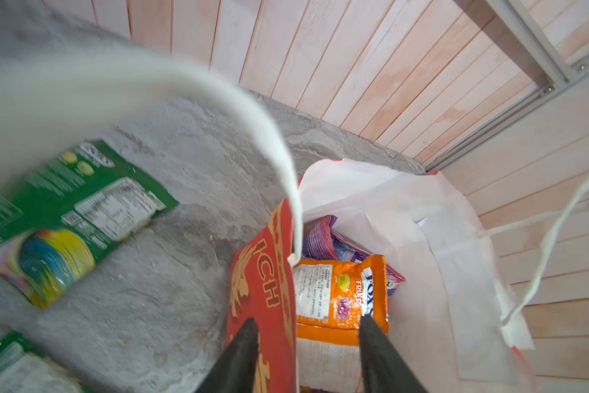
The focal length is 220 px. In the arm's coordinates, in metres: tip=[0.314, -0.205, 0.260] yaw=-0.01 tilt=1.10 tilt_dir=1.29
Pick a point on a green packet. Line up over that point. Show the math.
Green packet: at (79, 203)
Going straight down, the gripper lands at: (283, 334)
Offset right in the picture ~ -0.181 m
Offset up in the picture ~ 0.133 m
Picture right, in the arm's axes = (cos(yaw), sin(yaw)) = (cos(-0.01), sin(-0.01)) = (1.000, -0.010)
Picture up, in the arm's axes = (-sin(yaw), cos(yaw)) = (0.010, 1.000)
Move = offset right * picture right + offset up * picture up = -0.181 * (1.000, -0.010) + 0.133 * (0.010, 1.000) = (-0.180, 0.135) m
New position = tip + move = (0.314, -0.205) + (-0.180, 0.135) = (0.134, -0.070) m
Distance to move = sqrt((-0.180)**2 + 0.135**2) = 0.225 m
Lined up before the move (within 0.02 m)? 0.225 >= 0.02, so no
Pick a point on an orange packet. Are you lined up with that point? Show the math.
Orange packet: at (339, 290)
Going straight down, the gripper lands at: (283, 334)
Offset right in the picture ~ 0.071 m
Offset up in the picture ~ 0.036 m
Picture right, in the arm's axes = (cos(yaw), sin(yaw)) = (cos(-0.01), sin(-0.01)) = (1.000, -0.010)
Picture up, in the arm's axes = (-sin(yaw), cos(yaw)) = (0.010, 1.000)
Move = offset right * picture right + offset up * picture up = 0.071 * (1.000, -0.010) + 0.036 * (0.010, 1.000) = (0.071, 0.035) m
New position = tip + move = (0.314, -0.205) + (0.071, 0.035) = (0.385, -0.170) m
Distance to move = sqrt(0.071**2 + 0.035**2) = 0.079 m
Lined up (within 0.02 m)? 0.079 >= 0.02, so no
